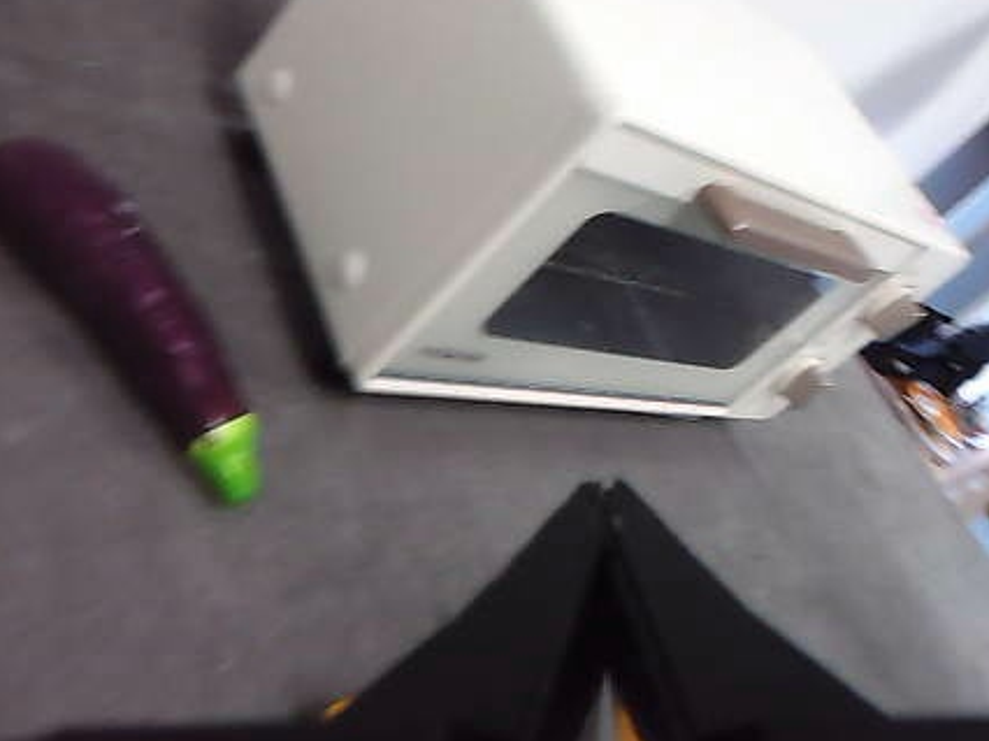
Query: To crop away whatever lies beyond the oven at (539, 184), on the side opposite the eggplant at (121, 314), which edge of the image would you trim, right or left?
Result: right
Query: Which way does the oven at (539, 184) slide in the picture if it's pulled away from the eggplant at (121, 314), left or right?
Result: right
Query: A caption banner slides in from one edge of the photo. From which edge, top or bottom, must it come to cover the oven at (539, 184) before the eggplant at (121, 314)?
Result: top
